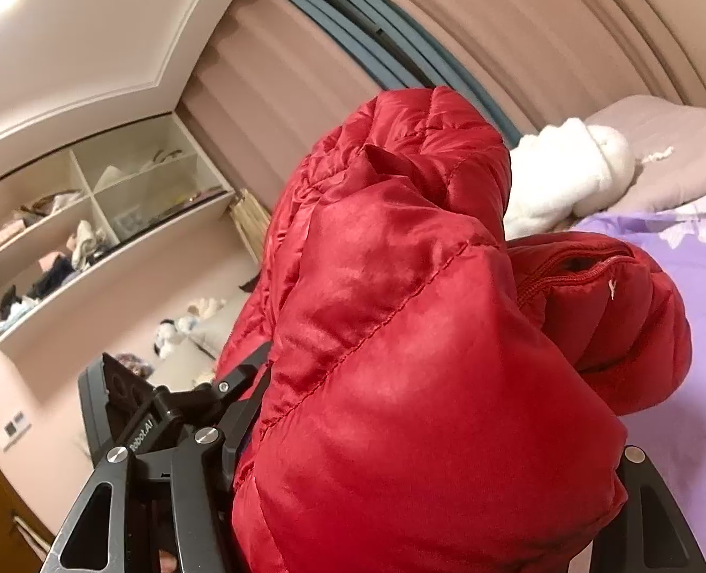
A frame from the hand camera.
the depth at pixel (295, 8), in cm? Digits only.
117.9
How far does the camera sit from the white fleece garment at (568, 177), in cm? Digits only.
49.1
Pixel (174, 261) is how far from the camera, in cm? Digits only.
166.2
distance from camera to pixel (217, 149), in cm? Digits only.
183.4
Estimate depth: pixel (211, 249). Answer in cm. Digits only.
182.9
